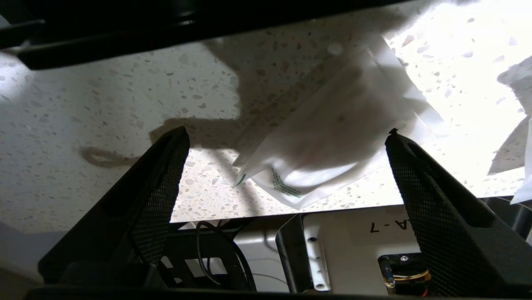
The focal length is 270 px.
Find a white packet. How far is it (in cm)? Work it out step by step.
Location: (320, 151)
Edges: (278, 200), (411, 82)
Size in the image = sqrt((411 - 278)**2 + (200 - 82)**2) = 178 px
Physical size ~ 10.0 cm
Depth = focal length * physical size / size in the image = 270 * 10.0 / 178 = 15.2 cm
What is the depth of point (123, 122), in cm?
13.5
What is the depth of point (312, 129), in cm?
13.3
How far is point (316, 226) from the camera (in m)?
0.31
